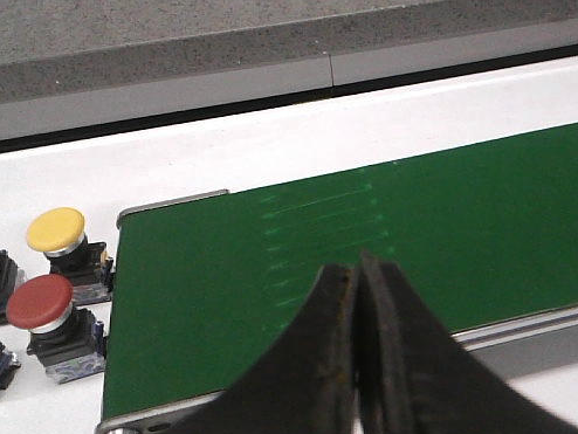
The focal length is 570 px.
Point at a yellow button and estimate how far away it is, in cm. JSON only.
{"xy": [56, 229], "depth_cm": 39.3}
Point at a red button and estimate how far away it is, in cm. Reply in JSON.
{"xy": [39, 303], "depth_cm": 34.9}
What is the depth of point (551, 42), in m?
0.623
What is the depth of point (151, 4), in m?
0.575
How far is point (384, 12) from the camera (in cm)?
54.4
